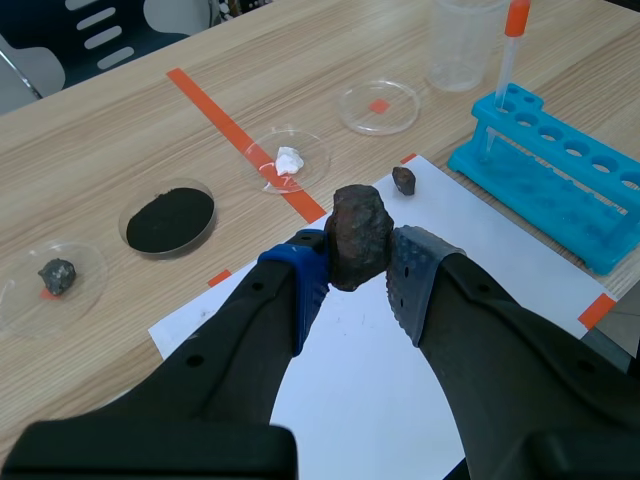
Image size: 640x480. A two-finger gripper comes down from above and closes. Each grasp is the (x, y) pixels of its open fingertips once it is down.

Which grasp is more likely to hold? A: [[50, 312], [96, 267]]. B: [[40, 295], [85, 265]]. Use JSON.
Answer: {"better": "B", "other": "slips"}

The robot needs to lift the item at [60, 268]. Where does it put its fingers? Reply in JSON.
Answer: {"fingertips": [[36, 300], [85, 258]]}

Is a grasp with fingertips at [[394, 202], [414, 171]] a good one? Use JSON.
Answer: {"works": true}

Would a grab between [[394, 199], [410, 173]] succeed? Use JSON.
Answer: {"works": true}

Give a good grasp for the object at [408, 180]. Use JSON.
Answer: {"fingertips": [[375, 186], [430, 183]]}

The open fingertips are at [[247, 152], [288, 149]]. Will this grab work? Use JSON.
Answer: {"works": false, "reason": "slips"}

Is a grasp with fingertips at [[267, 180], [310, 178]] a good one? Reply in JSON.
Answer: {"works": false, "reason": "slips"}

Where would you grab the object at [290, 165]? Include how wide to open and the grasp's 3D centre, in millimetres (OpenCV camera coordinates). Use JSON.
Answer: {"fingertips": [[265, 169], [313, 161]], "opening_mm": 48, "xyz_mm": [-34, -82, 393]}

